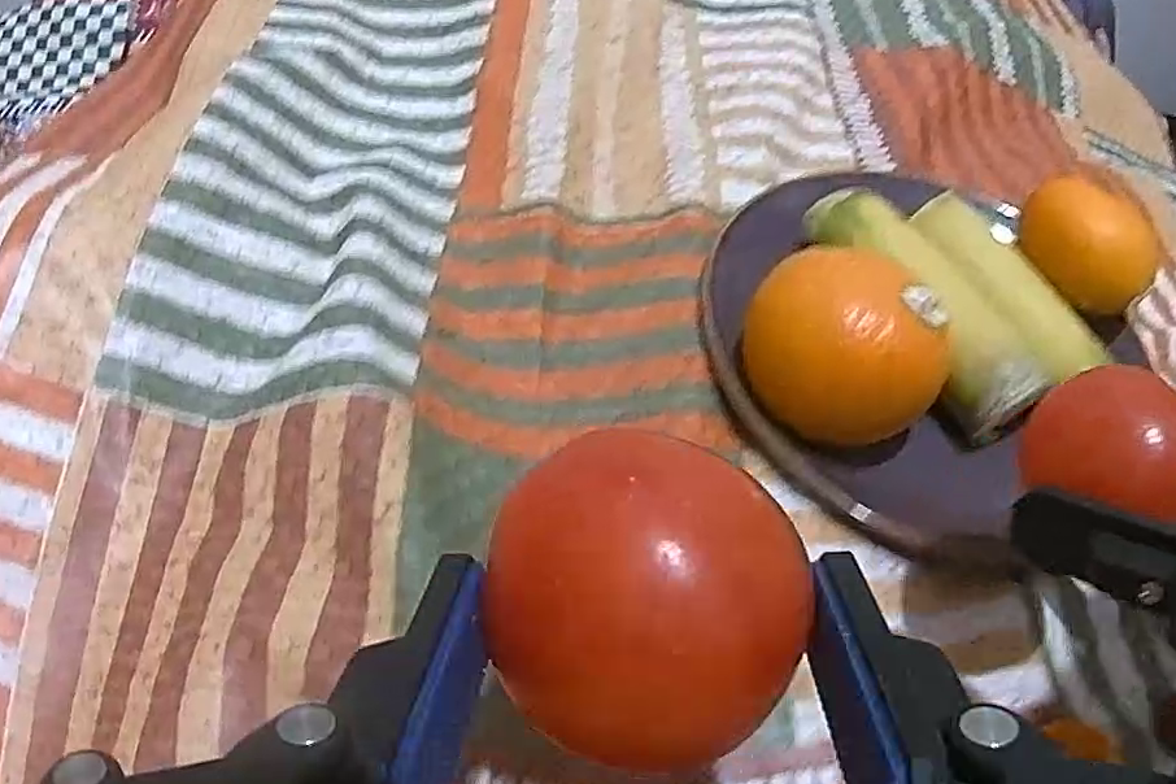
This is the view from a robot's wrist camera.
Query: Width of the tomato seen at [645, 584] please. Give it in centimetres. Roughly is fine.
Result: 4 centimeters
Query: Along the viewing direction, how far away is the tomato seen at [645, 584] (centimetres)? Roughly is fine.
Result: 9 centimeters
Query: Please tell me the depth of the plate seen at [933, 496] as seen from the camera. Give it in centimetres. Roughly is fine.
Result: 25 centimeters
